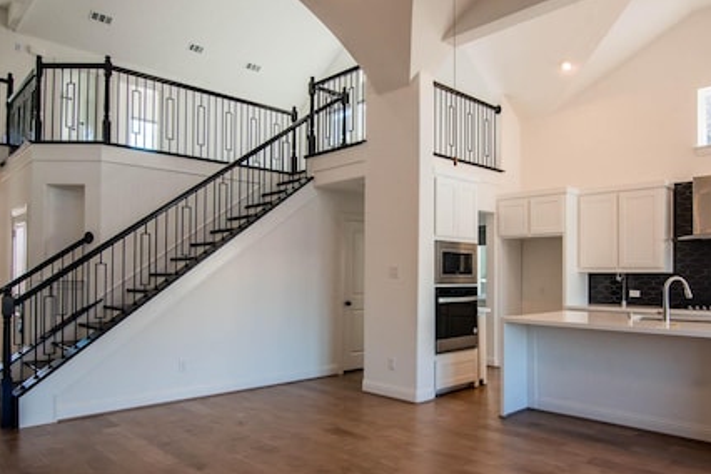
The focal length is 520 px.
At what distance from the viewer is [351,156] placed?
21.2 ft

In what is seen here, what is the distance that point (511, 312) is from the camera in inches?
292

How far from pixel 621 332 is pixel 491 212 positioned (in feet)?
10.5

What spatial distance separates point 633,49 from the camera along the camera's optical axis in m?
6.80

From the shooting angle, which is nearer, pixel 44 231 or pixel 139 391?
pixel 139 391

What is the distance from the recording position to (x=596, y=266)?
6.56 m

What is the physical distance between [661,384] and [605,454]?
0.95 metres

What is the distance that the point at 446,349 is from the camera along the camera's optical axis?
224 inches

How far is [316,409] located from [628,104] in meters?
5.65

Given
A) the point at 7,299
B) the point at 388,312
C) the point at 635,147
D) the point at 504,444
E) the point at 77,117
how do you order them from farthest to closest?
the point at 77,117 → the point at 635,147 → the point at 388,312 → the point at 7,299 → the point at 504,444

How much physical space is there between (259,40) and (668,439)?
30.1 ft

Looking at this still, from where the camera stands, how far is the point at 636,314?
4.91 meters

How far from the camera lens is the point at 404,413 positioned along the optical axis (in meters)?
4.94

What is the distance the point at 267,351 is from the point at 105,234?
2549 mm

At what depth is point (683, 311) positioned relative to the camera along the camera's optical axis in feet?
17.8

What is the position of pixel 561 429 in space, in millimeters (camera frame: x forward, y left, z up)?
(4273, -1779, -1664)

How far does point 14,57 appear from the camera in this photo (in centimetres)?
933

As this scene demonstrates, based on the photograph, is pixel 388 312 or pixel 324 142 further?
pixel 324 142

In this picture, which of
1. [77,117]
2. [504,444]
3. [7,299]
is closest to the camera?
[504,444]

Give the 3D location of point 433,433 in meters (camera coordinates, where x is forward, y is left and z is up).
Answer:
(4.27, -0.66, -1.66)

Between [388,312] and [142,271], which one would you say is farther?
[142,271]

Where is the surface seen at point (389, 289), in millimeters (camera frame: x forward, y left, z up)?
(5776, -394, -596)

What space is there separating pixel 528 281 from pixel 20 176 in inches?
285
